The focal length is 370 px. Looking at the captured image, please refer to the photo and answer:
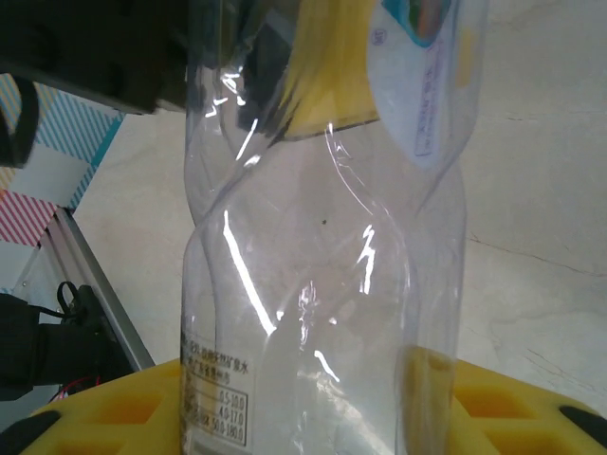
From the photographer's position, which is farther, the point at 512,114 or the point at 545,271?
the point at 512,114

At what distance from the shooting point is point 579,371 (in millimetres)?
181

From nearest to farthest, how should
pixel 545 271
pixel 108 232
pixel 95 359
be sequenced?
pixel 545 271 → pixel 95 359 → pixel 108 232

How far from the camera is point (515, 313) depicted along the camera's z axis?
202 mm

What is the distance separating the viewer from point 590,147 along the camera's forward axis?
20.2 centimetres

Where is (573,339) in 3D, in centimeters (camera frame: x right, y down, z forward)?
(13.7, 5.6, 18.5)

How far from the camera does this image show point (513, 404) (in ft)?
0.220

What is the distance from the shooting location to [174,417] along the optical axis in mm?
65

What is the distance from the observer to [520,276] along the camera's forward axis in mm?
206

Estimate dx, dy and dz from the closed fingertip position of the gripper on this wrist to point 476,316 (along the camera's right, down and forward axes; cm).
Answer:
(10.1, 1.5, 12.0)

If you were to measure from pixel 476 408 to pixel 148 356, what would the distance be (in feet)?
1.218

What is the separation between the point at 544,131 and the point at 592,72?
40 millimetres

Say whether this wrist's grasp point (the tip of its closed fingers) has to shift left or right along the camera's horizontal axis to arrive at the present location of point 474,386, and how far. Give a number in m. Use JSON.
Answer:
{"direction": "right", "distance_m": 0.032}

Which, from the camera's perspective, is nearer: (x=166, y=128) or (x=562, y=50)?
(x=562, y=50)

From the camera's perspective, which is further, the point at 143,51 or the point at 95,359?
the point at 95,359

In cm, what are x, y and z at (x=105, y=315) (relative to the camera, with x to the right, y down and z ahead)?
(-22.6, 10.1, 43.3)

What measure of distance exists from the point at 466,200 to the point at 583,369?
0.106 meters

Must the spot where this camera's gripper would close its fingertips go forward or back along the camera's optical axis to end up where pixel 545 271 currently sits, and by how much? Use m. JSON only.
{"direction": "forward", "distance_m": 0.106}

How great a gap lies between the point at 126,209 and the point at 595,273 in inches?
18.96

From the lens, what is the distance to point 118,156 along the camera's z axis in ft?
1.778

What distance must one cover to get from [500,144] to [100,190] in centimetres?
52.6

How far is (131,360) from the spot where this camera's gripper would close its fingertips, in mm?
352

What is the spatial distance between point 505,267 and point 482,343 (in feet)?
0.148

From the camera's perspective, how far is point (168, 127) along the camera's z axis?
0.477m

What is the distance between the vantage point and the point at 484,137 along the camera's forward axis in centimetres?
23.7

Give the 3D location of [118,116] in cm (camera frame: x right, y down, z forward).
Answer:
(-30.2, -18.8, 61.8)

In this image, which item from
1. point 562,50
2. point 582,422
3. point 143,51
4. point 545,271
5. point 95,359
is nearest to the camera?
point 582,422
